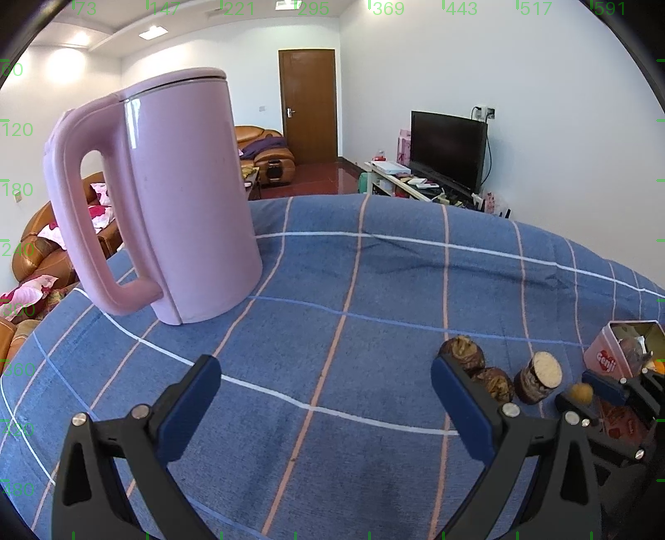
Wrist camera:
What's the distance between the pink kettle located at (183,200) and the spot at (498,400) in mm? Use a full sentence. Measured in 3D, the distance from the pink kettle located at (183,200) to the spot at (498,400) is 258 mm.
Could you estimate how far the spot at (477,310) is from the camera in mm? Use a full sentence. The spot at (477,310) lies at roughly 208 mm from the camera.
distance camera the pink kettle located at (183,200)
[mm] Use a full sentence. The distance from the camera to the pink kettle located at (183,200) is 160 mm.
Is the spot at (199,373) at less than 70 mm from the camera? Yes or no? no
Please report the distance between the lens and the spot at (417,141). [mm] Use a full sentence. The range from the camera to the spot at (417,141) is 1627 mm.
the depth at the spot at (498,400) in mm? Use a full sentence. In this image, the depth of the spot at (498,400) is roughly 124 mm.
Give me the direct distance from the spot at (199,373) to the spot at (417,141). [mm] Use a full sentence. From the spot at (199,373) to the spot at (417,141) it is 2044 mm.
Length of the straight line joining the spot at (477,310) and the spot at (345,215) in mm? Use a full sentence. As the crow flies, the spot at (477,310) to the spot at (345,215) is 166 mm.
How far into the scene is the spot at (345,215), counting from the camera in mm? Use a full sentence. The z-distance from the camera to the spot at (345,215) is 266 mm.
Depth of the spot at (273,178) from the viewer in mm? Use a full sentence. The distance from the camera to the spot at (273,178) is 2858 mm.
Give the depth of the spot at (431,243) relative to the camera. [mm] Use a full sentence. The image puts the spot at (431,243) at a depth of 236 mm.
